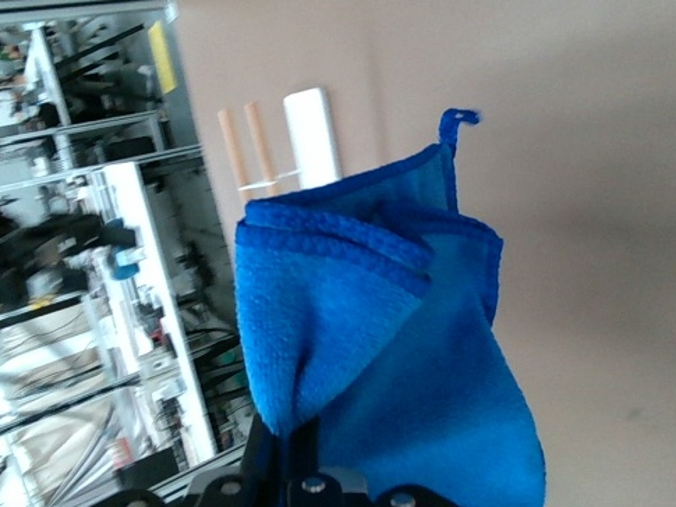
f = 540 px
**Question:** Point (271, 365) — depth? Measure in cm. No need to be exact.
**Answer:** Roughly 14 cm from the viewpoint.

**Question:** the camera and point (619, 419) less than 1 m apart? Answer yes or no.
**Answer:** yes

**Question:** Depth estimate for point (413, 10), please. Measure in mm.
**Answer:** Roughly 613 mm.

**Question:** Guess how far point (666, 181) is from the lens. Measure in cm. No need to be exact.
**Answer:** Around 44 cm.

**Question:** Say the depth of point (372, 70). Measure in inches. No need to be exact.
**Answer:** That's 28 in.

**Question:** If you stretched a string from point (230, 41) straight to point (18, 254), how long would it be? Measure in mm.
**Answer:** Straight line: 761 mm.

